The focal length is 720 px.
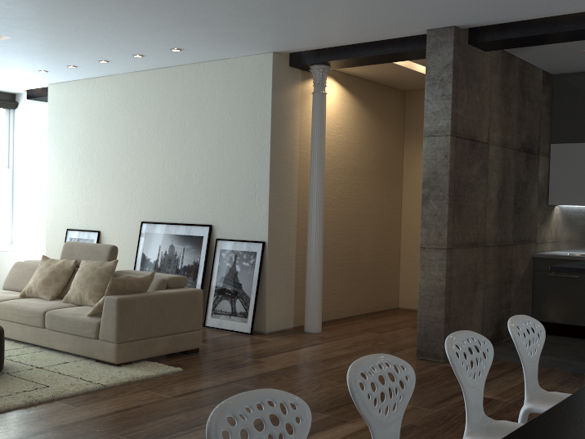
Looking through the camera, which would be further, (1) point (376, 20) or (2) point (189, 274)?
(2) point (189, 274)

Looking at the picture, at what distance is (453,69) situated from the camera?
21.2 ft

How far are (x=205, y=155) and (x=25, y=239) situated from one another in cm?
422

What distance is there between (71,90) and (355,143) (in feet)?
12.9

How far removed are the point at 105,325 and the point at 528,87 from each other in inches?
202

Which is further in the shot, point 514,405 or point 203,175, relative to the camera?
point 203,175

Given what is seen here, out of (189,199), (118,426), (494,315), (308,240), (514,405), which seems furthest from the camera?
(189,199)

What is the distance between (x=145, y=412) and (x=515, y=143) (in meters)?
4.97

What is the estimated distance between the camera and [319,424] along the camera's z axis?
4.53 meters

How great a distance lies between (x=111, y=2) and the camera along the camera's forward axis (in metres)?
5.92

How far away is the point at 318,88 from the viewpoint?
7.87 m

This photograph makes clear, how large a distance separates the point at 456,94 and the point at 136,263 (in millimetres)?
4409

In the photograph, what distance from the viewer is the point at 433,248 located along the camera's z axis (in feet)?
21.5

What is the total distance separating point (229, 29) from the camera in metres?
6.74

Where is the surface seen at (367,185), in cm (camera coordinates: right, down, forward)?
(95, -44, 931)

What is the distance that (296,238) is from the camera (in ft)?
26.6

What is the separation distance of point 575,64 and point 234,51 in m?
3.70

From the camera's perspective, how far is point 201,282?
812 cm

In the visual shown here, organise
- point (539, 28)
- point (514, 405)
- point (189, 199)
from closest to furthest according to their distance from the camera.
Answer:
point (514, 405), point (539, 28), point (189, 199)

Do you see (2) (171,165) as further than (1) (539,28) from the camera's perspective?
Yes

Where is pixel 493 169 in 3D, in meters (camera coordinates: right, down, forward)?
(1.99, -0.49, 7.27)

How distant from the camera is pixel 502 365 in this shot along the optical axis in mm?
6509

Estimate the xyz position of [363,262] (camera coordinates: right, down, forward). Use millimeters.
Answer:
(902, 554, 9284)
